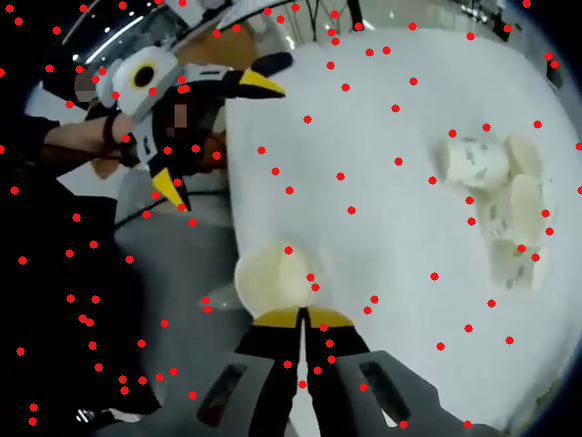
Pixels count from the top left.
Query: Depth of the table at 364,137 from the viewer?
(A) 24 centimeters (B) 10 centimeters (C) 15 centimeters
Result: (A)
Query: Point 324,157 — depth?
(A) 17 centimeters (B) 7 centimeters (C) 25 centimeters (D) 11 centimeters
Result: (C)
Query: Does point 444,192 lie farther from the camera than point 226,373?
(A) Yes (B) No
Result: (A)
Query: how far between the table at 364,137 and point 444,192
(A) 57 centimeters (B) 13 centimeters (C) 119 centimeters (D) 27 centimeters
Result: (B)
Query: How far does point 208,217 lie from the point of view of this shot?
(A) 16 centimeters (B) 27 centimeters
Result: (B)
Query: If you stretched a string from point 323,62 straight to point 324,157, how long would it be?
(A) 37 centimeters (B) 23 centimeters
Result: (B)
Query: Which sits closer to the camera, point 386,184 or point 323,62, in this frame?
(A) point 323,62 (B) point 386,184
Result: (B)
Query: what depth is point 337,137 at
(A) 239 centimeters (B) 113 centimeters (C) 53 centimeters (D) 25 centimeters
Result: (D)
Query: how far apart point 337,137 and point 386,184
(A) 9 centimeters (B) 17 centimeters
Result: (A)
